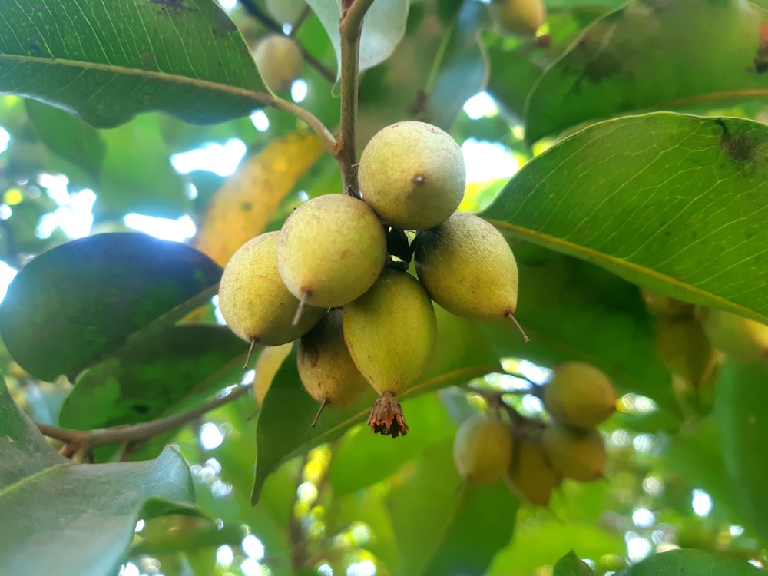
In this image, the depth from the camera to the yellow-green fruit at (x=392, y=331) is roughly 0.195 meters.
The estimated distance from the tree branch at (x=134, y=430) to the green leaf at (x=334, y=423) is 0.057 meters.
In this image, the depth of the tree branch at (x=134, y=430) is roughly 0.271 meters.
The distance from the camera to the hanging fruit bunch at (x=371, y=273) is 0.193 meters.
